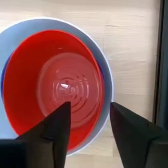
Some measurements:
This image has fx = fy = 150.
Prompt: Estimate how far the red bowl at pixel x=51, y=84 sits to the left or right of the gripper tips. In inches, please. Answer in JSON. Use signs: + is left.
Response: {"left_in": 1.9}

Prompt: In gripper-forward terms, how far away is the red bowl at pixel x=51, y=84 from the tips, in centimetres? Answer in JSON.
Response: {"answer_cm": 10.3}

